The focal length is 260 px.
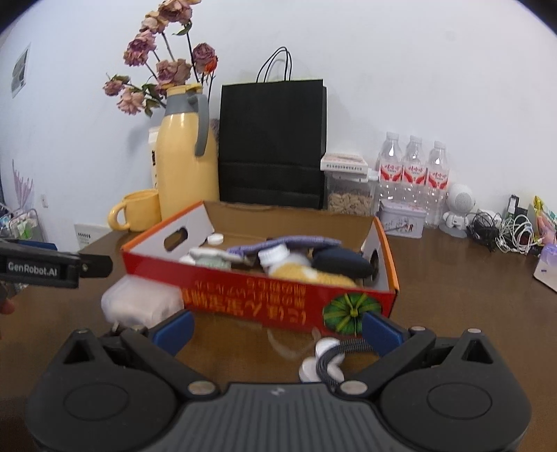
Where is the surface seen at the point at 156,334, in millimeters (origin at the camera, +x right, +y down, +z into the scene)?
(-51, 35, 95)

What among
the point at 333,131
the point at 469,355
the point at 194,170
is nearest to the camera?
the point at 469,355

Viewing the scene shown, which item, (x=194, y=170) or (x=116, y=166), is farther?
(x=116, y=166)

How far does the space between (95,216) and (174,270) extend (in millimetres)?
1021

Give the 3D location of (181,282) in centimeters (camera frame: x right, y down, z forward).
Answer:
(-11.0, 3.7, 27.7)

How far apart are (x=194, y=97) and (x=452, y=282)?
0.571 meters

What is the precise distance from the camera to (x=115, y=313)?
0.242 m

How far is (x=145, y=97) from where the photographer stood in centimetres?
50.9

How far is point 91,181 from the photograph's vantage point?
89.3 cm

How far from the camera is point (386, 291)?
243 millimetres

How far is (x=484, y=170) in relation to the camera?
1.682 feet

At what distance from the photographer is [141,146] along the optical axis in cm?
76.1

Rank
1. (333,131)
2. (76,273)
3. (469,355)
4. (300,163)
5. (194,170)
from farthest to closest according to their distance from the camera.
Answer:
(333,131), (300,163), (194,170), (76,273), (469,355)

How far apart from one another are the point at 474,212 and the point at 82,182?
150.0cm

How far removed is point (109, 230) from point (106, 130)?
1.418 feet

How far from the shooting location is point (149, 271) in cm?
28.2

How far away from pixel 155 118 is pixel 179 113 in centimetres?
37.0

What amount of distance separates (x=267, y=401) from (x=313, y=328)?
8.63 inches

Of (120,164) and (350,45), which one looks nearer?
(350,45)

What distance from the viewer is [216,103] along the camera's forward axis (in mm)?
639

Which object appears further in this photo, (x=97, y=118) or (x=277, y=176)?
(x=97, y=118)

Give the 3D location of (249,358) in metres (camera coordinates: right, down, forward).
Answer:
(-0.029, 0.106, 0.238)

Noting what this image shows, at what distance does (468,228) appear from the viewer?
0.555m
